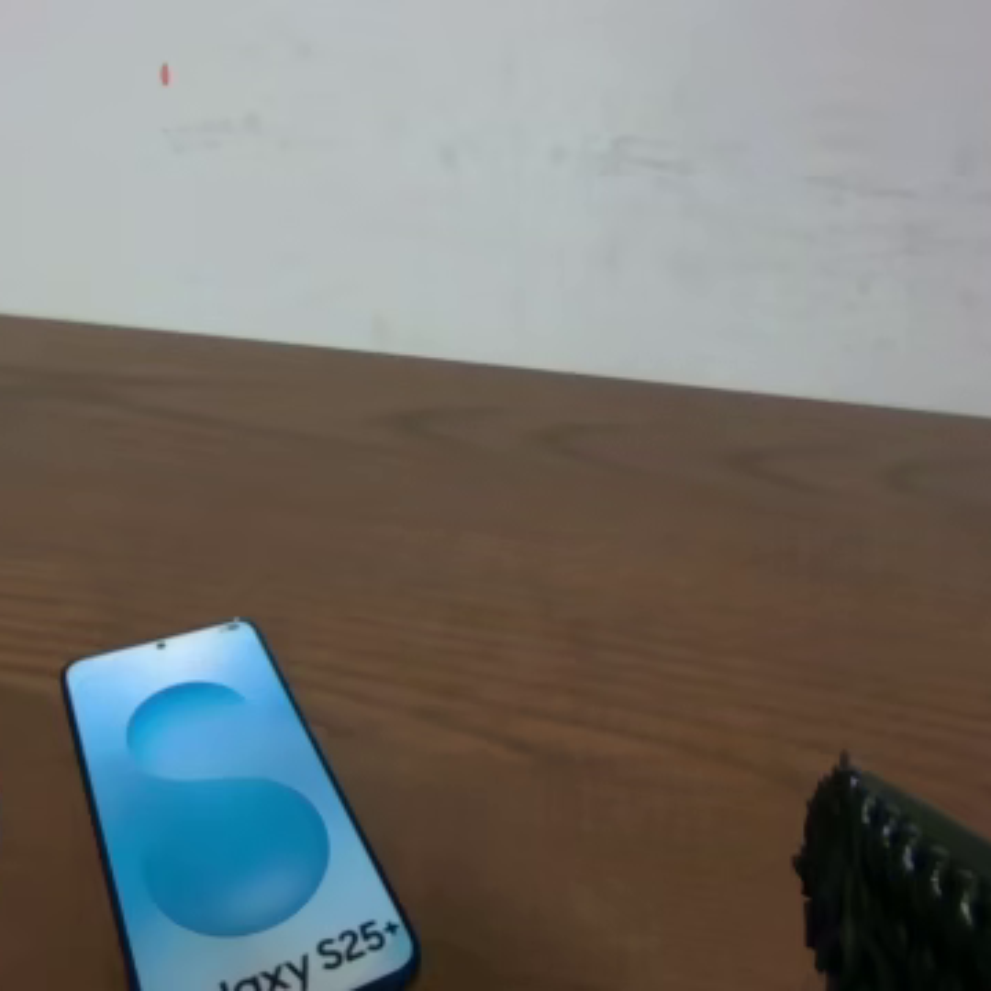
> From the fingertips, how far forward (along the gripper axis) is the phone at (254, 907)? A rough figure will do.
About 0.10 metres along the axis.
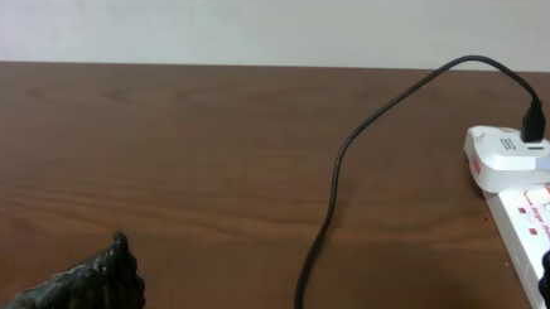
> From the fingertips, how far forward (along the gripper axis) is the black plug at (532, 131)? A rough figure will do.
About 0.23 metres along the axis.
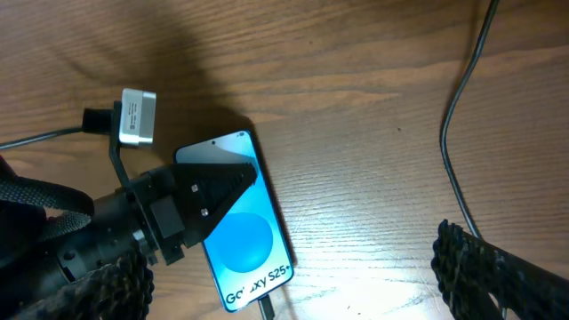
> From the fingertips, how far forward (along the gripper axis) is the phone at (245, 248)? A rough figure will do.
About 0.14 metres along the axis.
